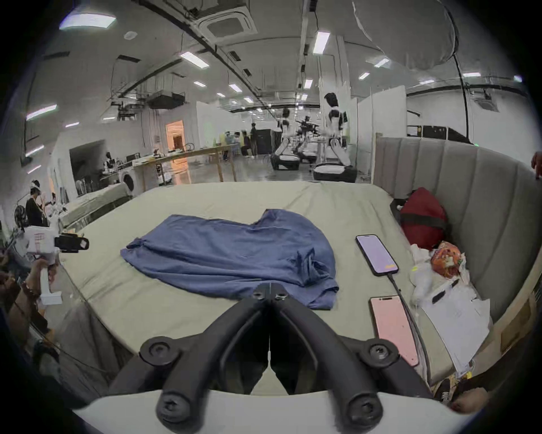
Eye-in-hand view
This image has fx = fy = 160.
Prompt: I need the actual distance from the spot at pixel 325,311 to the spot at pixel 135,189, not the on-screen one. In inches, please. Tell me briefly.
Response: About 129.0 inches.

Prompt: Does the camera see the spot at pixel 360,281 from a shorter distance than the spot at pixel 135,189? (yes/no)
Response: Yes.

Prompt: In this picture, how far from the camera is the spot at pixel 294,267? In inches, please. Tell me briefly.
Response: Around 13.6 inches.

